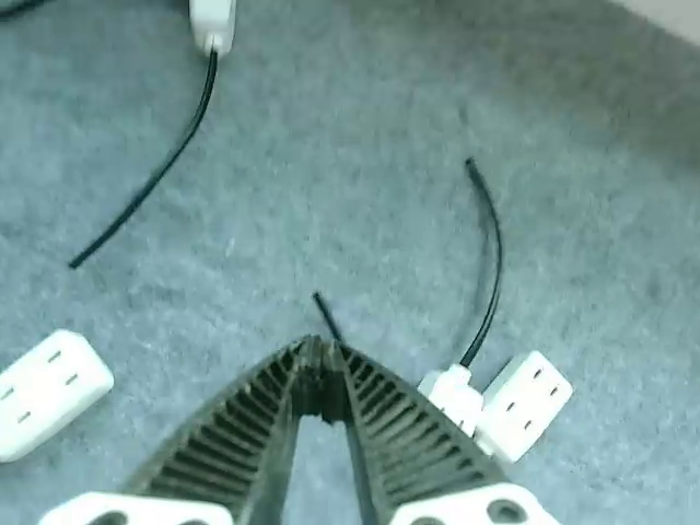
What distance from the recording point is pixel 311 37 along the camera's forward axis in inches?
12.99

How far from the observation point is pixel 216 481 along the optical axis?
80 mm

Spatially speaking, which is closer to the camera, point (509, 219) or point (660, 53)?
point (509, 219)

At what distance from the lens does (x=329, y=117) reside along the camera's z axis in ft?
1.027

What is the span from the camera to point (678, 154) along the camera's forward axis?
0.375m

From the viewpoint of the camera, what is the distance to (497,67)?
0.360m

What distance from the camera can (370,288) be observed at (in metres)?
0.281

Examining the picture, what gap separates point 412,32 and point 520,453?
28.3 cm

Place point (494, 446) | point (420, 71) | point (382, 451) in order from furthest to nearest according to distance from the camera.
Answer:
point (420, 71)
point (494, 446)
point (382, 451)

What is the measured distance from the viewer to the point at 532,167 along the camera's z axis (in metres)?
0.338

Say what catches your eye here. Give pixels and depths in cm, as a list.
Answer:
- corded plug [447,387]: 25.3 cm
- socket block [527,399]: 25.8 cm

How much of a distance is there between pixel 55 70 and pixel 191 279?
0.147 m

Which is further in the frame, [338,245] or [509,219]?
[509,219]

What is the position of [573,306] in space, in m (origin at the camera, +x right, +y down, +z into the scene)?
(0.132, 0.027, 0.309)

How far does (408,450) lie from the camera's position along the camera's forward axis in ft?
0.282

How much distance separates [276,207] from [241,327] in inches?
2.85

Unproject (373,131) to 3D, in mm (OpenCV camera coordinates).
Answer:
(7, -85, 317)

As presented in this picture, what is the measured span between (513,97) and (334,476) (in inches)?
10.93
